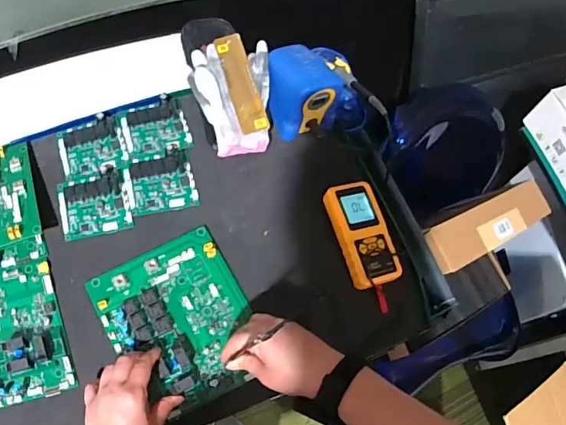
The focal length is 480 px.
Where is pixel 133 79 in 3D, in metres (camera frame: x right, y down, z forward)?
(-0.292, -0.280, 0.913)

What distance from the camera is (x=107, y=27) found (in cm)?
87.6

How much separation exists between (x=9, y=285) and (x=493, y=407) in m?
1.719

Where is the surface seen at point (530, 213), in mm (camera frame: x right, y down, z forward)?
(498, -16, 855)

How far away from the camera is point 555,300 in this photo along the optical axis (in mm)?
1114

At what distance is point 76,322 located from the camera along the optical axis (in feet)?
1.718

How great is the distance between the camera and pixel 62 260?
0.561 m

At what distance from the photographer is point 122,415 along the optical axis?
0.417 metres

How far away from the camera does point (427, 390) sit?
1.319 meters

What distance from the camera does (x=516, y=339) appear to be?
1.158m

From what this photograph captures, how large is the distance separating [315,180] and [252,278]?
17.5 centimetres

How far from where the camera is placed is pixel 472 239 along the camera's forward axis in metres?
0.797

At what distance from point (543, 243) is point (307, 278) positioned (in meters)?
0.873

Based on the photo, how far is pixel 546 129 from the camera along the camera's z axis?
0.944 meters

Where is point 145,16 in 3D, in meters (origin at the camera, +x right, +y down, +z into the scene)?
(-0.270, -0.426, 0.921)
